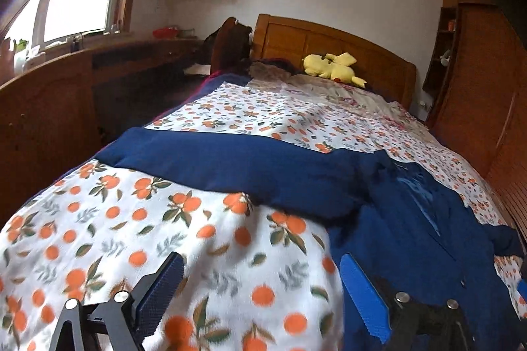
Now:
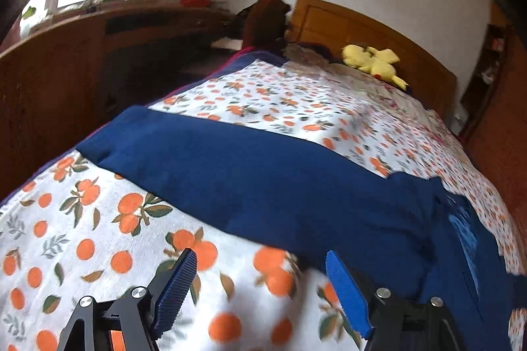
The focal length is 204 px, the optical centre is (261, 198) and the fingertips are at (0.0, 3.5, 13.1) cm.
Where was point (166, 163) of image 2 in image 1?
[164, 159]
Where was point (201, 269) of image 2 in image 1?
[191, 210]
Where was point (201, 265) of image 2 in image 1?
[191, 208]
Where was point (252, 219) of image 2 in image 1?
[222, 181]
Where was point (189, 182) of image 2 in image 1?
[182, 167]
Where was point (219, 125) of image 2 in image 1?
[197, 134]
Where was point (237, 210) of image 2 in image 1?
[212, 178]
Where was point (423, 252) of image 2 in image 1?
[358, 194]
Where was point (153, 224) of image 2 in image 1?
[159, 192]
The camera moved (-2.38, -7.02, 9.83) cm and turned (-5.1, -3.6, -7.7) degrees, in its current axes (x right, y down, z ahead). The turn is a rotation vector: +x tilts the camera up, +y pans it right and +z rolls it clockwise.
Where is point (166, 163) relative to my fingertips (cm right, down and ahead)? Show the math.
Same point in image 1: (164, 159)
Lens distortion: too large to triangulate
Depth by eye: about 19.4 cm
Right of the camera: about -10.0 cm
Down from the camera: about -3.7 cm
Offset = (right, down, depth) - fingertips = (-10.0, -3.7, 19.4) - (0.0, 3.5, 13.1) = (-10.0, -7.2, 6.3) cm
If I closed now, would that point be between the fingertips? no
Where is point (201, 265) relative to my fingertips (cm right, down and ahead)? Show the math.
Same point in image 1: (191, 208)
Lens distortion: small
With the camera's turn undone = (191, 208) rotated by (5.1, 3.6, 7.7) degrees = (205, 181)
Parallax in y = 181 - 265 = -84 px
Pixels from centre = 181 - 198 = -17 px
Depth = (focal length * move down - pixels from centre * move ahead) / parallax = (204 * (-7.02) - (-17) * 9.83) / (-84) = (-1432.08 - (-167.11)) / (-84) = -1264.97 / (-84) = 15.1 cm
Right of the camera: about -4.7 cm
Down from the camera: about 5.3 cm
Offset = (right, down, depth) - fingertips = (-4.7, 5.3, 15.1) - (0.0, 3.5, 13.1) = (-4.7, 1.8, 2.0) cm
If I closed now, would that point be between the fingertips? no
